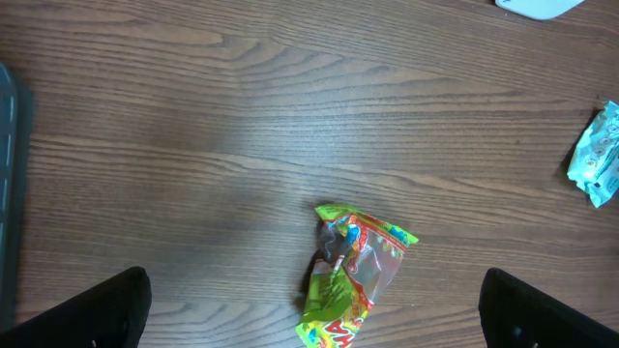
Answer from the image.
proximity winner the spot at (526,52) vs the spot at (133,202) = spot at (133,202)
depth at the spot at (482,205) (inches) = 16
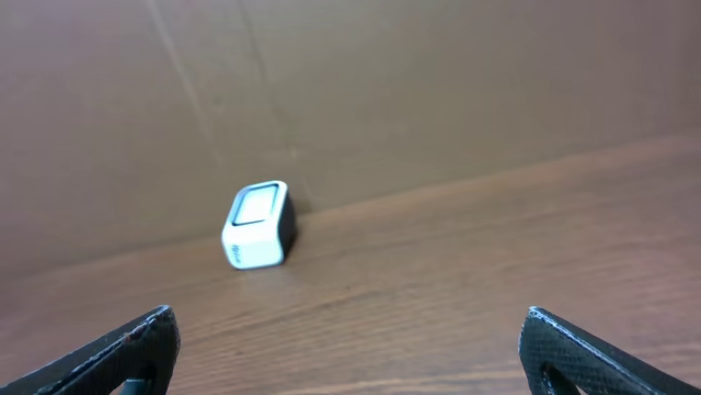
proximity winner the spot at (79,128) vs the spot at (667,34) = spot at (667,34)
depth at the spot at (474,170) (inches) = 24
